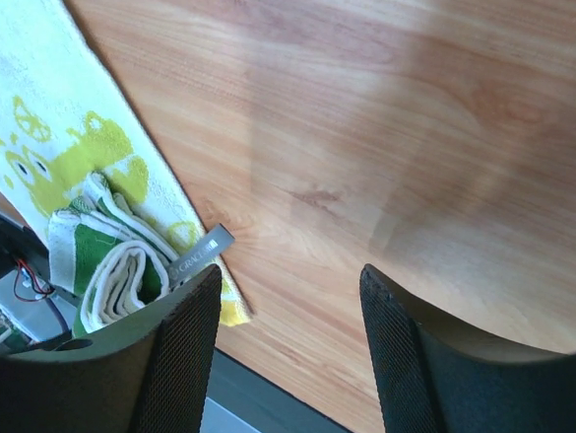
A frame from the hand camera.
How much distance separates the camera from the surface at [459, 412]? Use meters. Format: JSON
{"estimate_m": 0.061}

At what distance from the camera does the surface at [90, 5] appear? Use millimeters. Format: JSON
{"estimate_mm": 152}

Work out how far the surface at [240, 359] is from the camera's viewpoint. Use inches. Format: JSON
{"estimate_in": 11.9}

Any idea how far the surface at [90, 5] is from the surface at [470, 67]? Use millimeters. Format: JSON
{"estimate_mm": 144}

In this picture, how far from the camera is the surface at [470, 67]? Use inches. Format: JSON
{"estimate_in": 3.8}

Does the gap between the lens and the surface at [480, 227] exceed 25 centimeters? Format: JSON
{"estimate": false}

